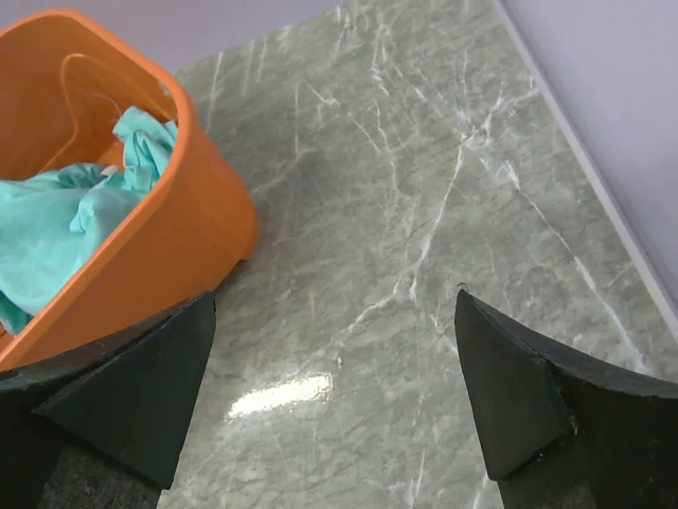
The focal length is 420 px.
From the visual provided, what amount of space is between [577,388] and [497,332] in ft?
0.12

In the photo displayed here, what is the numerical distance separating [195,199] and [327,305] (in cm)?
15.4

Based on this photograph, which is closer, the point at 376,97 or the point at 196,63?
the point at 376,97

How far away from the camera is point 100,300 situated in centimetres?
28.2

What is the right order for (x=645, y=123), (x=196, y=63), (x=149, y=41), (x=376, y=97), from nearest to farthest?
(x=645, y=123) → (x=376, y=97) → (x=149, y=41) → (x=196, y=63)

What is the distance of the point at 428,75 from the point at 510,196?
0.17 meters

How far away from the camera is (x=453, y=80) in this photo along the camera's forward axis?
44.1cm

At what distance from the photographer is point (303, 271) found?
1.331ft

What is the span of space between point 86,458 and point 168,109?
399mm

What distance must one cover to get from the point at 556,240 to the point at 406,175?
0.15m

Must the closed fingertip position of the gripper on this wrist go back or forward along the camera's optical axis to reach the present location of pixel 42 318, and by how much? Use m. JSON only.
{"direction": "forward", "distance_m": 0.102}

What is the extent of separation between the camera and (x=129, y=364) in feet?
0.30

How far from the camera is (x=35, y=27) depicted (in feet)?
1.21

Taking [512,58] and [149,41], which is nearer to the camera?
[512,58]

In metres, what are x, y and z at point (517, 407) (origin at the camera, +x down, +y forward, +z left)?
(0.035, 0.094, -0.039)

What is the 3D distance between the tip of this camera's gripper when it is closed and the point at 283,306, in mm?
257

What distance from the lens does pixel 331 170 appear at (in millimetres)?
438

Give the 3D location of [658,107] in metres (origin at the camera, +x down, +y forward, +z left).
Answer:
(-0.116, 0.330, -0.249)

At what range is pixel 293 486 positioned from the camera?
34.2 centimetres

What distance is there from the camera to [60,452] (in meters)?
0.07

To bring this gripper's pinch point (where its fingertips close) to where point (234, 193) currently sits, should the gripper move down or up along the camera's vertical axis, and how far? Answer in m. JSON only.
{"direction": "up", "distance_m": 0.069}

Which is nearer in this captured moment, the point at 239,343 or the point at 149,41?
the point at 239,343

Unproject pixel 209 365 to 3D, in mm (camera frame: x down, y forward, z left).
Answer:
(107, 396, 131)

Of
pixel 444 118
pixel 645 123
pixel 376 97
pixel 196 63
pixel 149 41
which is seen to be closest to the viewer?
pixel 645 123

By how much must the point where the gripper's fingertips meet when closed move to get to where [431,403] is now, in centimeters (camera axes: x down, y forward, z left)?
(10.5, 19.0, -7.4)

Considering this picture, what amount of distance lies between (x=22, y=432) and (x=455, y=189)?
0.38m

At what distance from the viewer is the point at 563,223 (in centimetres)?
36.4
